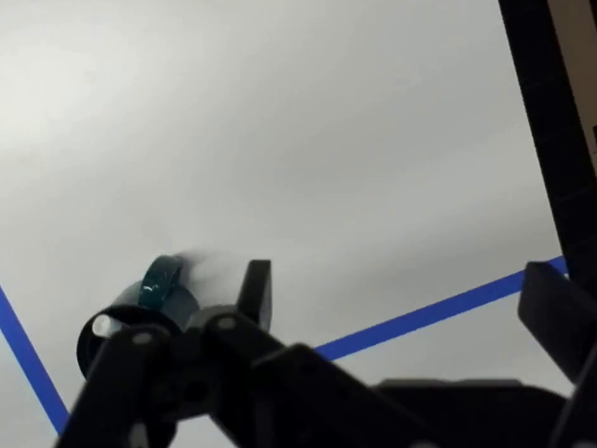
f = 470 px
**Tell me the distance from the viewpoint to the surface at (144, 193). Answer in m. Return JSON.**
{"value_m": 0.502}

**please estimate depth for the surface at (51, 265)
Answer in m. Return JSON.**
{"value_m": 0.516}

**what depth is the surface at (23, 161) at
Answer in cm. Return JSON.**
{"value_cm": 49.1}

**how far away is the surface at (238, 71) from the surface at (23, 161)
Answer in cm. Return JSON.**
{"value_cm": 24.2}

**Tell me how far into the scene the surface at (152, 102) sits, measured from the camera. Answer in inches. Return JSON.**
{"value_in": 19.0}

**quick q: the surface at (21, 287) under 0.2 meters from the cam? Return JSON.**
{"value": false}

